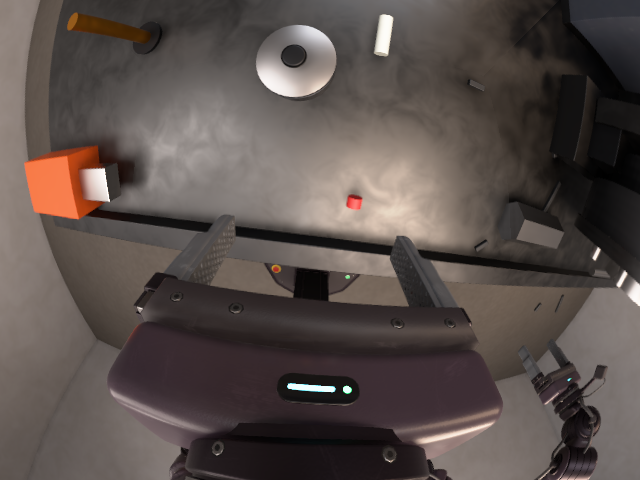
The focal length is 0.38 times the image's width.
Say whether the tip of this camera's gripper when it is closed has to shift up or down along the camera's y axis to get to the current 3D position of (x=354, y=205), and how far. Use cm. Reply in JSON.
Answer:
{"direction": "up", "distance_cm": 5.6}

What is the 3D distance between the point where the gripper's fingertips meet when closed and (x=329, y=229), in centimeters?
28.8

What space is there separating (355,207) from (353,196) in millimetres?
21

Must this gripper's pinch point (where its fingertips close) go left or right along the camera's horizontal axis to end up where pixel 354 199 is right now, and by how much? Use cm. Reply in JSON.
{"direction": "right", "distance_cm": 6.0}

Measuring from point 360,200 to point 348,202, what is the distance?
0.021 m

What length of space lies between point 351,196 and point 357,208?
2.3 centimetres

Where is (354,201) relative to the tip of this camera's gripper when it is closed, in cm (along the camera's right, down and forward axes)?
(6.0, -6.2, 23.2)

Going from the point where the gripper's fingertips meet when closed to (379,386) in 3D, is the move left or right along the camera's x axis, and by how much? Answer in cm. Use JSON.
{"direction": "right", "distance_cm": 1.8}

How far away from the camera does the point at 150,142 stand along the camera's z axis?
1.183 feet

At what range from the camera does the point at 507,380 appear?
2633 millimetres

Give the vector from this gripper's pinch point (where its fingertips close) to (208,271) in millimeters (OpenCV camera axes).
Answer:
(-54, 18, -48)

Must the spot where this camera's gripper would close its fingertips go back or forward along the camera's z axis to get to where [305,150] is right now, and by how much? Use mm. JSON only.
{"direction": "forward", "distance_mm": 216}

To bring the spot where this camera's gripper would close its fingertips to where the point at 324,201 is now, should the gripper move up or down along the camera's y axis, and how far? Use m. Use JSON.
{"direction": "up", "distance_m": 0.066}

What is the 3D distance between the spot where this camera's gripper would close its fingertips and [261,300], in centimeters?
9.4

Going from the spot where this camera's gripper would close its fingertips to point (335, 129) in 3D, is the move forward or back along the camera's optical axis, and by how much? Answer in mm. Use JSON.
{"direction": "forward", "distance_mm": 199}

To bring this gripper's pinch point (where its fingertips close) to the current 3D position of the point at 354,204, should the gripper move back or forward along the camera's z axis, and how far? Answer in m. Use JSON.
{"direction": "forward", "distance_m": 0.235}

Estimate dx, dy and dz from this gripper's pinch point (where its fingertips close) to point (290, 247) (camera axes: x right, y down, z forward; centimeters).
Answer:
(-4.8, 1.5, 26.0)

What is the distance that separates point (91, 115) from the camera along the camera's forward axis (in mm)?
313

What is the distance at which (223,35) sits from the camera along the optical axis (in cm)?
27.6

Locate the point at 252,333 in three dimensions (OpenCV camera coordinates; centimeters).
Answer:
(-1.8, 2.6, 6.1)
